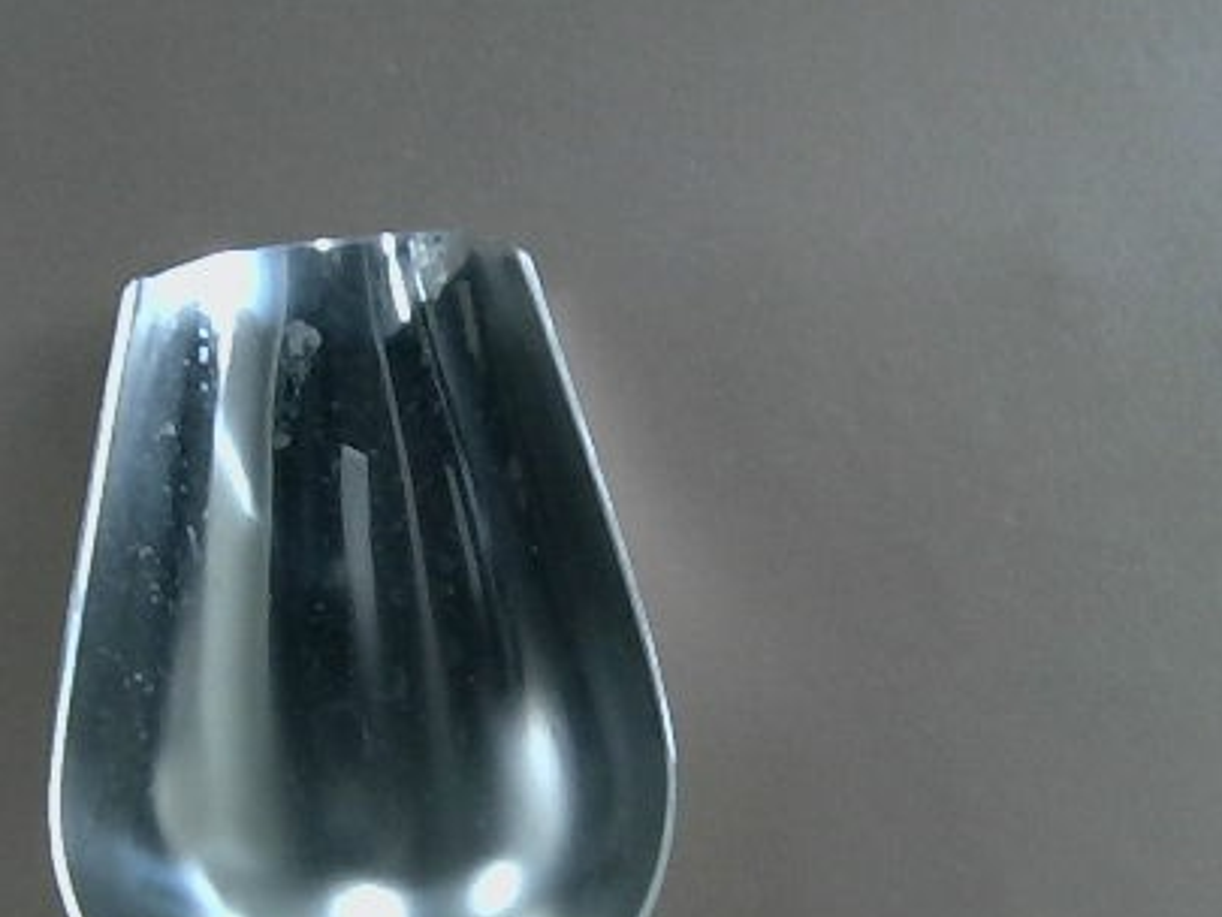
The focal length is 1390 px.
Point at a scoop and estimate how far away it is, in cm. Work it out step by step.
Position in the image: (360, 761)
Opposite edges: (52, 787), (671, 787)
Span in the image = 671 - 52 = 619 px
Actual span ~ 11.1 cm
Depth = focal length * actual span / span in the image = 1390 * 11.1 / 619 = 24.9 cm
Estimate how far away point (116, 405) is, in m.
0.25
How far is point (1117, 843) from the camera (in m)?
0.25
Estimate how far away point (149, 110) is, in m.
0.26
